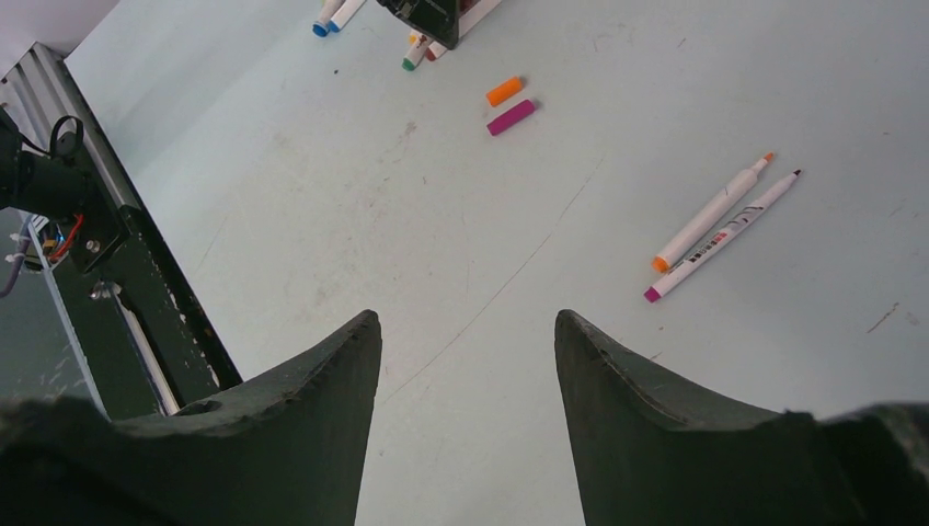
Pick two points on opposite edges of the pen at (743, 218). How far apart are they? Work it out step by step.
True span ≈ 13.4 cm
Endpoints: (648, 299), (800, 171)
Apparent span = √((800 − 648)² + (299 − 171)²) = 199 px
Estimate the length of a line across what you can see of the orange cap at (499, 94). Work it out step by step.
True span ≈ 3.2 cm
Endpoints: (488, 102), (520, 80)
Apparent span = √((520 − 488)² + (102 − 80)²) = 39 px
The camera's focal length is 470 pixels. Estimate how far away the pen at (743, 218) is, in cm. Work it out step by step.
Depth = focal length × true span ÷ apparent span = 470 × 13.4 ÷ 199 = 31.6 cm
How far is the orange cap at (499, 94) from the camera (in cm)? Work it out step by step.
Depth = focal length × true span ÷ apparent span = 470 × 3.2 ÷ 39 = 38.6 cm
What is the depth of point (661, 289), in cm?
32.1
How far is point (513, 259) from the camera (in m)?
0.369
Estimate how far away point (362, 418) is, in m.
0.122
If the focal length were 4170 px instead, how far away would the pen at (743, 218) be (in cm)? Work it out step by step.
Depth = focal length × true span ÷ apparent span = 4170 × 13.4 ÷ 199 = 280.8 cm
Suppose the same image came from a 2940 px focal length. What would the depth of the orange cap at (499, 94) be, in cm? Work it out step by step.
Depth = focal length × true span ÷ apparent span = 2940 × 3.2 ÷ 39 = 241.2 cm
